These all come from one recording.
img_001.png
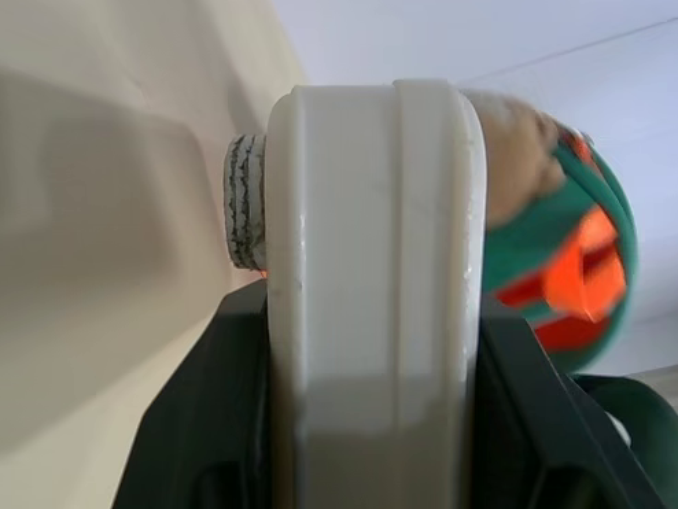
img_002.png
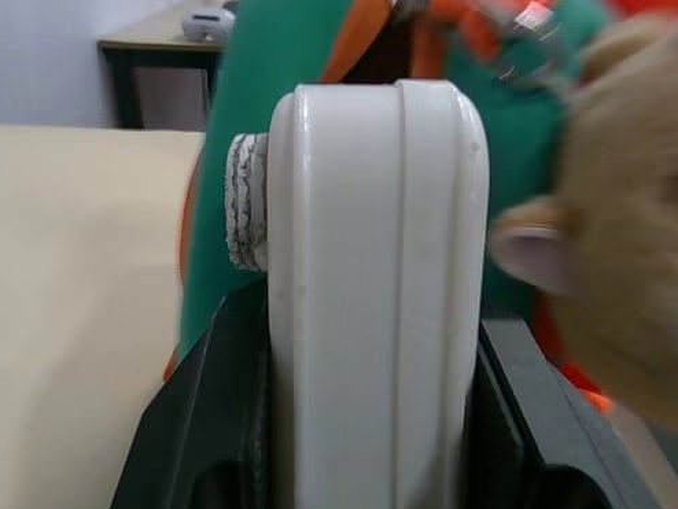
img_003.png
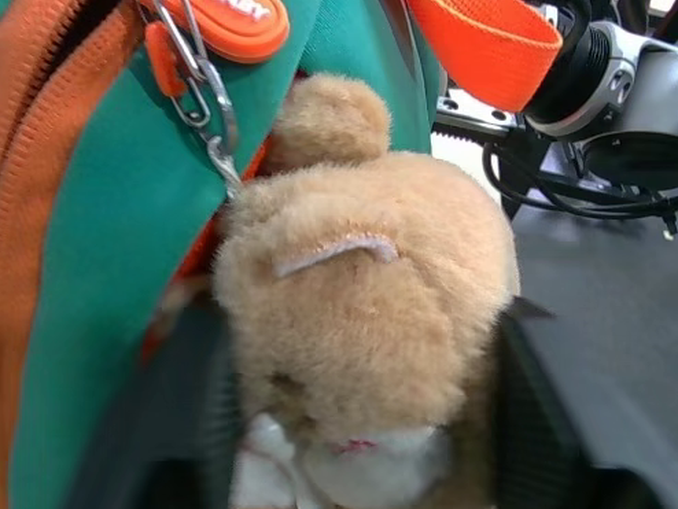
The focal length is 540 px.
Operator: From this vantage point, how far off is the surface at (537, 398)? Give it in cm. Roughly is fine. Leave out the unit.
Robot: 7
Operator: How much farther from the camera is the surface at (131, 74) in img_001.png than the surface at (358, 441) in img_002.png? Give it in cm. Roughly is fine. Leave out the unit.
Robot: 12
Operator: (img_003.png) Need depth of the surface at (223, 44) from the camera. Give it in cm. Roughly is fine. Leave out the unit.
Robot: 8
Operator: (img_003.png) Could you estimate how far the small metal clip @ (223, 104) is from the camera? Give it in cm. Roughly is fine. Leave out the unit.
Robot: 8
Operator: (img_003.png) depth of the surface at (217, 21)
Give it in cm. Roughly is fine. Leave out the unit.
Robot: 8
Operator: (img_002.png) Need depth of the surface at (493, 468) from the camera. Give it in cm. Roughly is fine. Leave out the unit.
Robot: 6
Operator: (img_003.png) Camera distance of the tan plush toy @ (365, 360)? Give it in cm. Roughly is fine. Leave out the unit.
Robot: 7
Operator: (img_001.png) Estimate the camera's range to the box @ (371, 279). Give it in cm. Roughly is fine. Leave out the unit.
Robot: 7
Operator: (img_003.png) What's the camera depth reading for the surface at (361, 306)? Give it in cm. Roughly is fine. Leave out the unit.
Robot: 8
